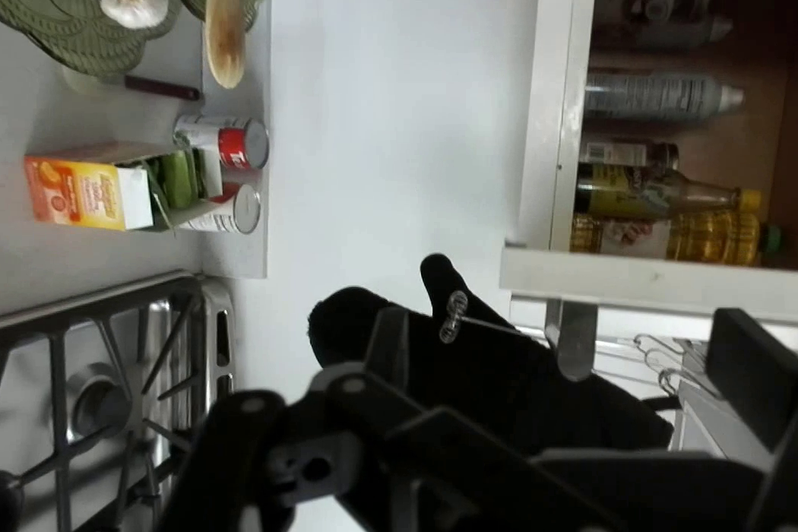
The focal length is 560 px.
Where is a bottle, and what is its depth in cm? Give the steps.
Pixel: (660, 96)
Edge pixels: (664, 73), (664, 120)
Size in the image = 120 - 73 = 47 px
Actual size ~ 5.2 cm
Distance = focal length * actual size / size in the image = 560 * 5.2 / 47 = 62.0 cm
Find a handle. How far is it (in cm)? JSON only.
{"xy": [150, 86], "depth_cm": 72.8}
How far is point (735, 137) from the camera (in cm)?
74.2
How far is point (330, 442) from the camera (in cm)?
11.3
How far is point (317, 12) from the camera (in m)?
0.828
